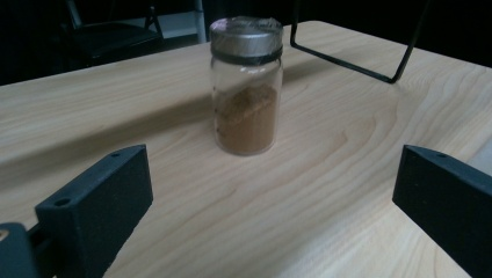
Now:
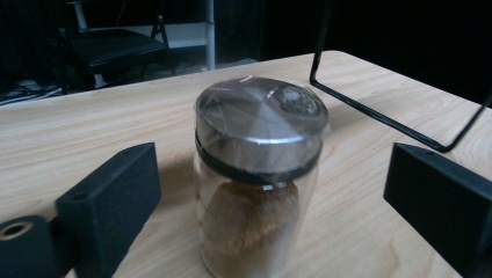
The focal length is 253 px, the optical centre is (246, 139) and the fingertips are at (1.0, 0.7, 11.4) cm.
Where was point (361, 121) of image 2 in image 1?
[331, 68]
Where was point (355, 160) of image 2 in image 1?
[324, 91]
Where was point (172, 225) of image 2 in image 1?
[195, 131]
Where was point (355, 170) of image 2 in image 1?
[323, 97]
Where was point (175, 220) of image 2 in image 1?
[197, 128]
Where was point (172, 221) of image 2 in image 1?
[195, 129]
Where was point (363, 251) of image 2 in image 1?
[324, 136]
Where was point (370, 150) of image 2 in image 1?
[336, 84]
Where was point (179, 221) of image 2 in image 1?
[200, 129]
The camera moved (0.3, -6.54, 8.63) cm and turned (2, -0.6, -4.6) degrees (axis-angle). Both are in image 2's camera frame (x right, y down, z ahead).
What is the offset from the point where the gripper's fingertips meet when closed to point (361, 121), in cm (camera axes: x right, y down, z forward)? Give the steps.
Match in image 1: (331, 68)
Lens distortion: small
Corrected for the turn = (331, 68) rotated by (-2, 0.6, 4.6) degrees = (338, 84)
Disparity in y = 84 − 121 = -37 px
Pixels from centre = 84 − 139 = -55 px
Depth = (focal length × move down − pixels from centre × move ahead) ÷ disparity = (253 × (-6.54) − (-55) × 8.63) ÷ (-37) = (-1654.62 − (-474.65)) ÷ (-37) = -1179.97 ÷ (-37) = 31.9 cm
Right of the camera = (x − centre x) × depth ÷ focal length = (361 − 246) × 31.9 ÷ 253 = 14.5 cm
Down from the camera = (y − centre y) × depth ÷ focal length = (121 − 139) × 31.9 ÷ 253 = -2.3 cm
Offset = (right, down, depth) − fingertips = (14.5, -2.3, 31.9) − (1.0, 0.7, 11.4) = (13.5, -3.0, 20.5) cm
Between the fingers? no
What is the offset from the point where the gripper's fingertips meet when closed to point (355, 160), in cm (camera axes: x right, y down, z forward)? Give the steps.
Match in image 1: (324, 91)
Lens distortion: small
Corrected for the turn = (324, 91) rotated by (-2, 0.6, 4.6) degrees = (330, 106)
Disparity in y = 106 − 160 = -54 px
Pixels from centre = 106 − 139 = -33 px
Depth = (focal length × move down − pixels from centre × move ahead) ÷ disparity = (253 × (-6.54) − (-33) × 8.63) ÷ (-54) = (-1654.62 − (-284.79)) ÷ (-54) = -1369.83 ÷ (-54) = 25.4 cm
Right of the camera = (x − centre x) × depth ÷ focal length = (355 − 246) × 25.4 ÷ 253 = 10.9 cm
Down from the camera = (y − centre y) × depth ÷ focal length = (160 − 139) × 25.4 ÷ 253 = 2.1 cm
Offset = (right, down, depth) − fingertips = (10.9, 2.1, 25.4) − (1.0, 0.7, 11.4) = (9.9, 1.4, 14.0) cm
Between the fingers? no
